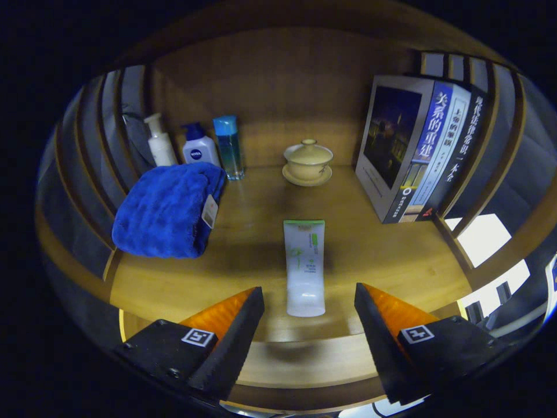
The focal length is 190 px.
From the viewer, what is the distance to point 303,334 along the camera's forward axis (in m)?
0.17

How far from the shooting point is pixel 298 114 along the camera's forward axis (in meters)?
0.33

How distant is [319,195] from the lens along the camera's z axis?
34.1 centimetres

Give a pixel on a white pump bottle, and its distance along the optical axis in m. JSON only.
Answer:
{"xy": [159, 142], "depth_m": 0.324}

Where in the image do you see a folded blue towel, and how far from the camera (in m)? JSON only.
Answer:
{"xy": [169, 209], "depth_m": 0.256}

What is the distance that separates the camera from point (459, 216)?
0.20 metres

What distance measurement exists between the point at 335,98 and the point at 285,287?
381 millimetres

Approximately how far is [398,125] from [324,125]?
0.583 ft

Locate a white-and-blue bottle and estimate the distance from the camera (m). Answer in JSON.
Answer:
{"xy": [199, 146], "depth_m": 0.332}

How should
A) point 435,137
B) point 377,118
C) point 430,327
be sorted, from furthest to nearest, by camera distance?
point 377,118, point 435,137, point 430,327

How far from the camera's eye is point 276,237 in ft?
0.91

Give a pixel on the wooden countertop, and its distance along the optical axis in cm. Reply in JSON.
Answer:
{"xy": [386, 256], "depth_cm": 23.2}

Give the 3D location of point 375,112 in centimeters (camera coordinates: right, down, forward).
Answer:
(15.7, -19.4, 25.6)

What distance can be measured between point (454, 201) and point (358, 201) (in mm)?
177

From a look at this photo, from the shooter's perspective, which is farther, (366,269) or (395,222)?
(395,222)

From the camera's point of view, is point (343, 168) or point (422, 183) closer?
point (422, 183)

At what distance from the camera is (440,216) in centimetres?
24.6

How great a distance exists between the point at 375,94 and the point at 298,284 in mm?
358

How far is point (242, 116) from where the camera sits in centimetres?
33.9

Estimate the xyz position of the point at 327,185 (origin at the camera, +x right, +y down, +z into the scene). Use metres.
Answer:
(0.095, -0.054, 0.363)

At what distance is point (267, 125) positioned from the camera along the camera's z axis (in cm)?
35.6

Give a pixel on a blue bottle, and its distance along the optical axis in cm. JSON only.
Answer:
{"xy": [228, 148], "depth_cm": 34.3}

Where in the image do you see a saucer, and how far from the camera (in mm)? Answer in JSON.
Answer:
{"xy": [308, 183], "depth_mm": 349}
